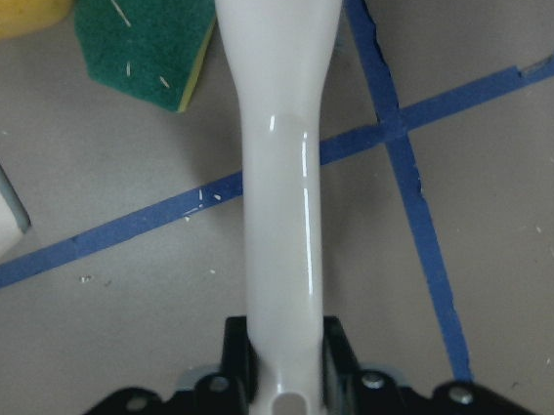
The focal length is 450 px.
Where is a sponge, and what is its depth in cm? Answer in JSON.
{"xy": [145, 14], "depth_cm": 16.9}
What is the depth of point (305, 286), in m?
0.137
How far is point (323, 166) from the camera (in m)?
0.188
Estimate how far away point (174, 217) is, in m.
0.191
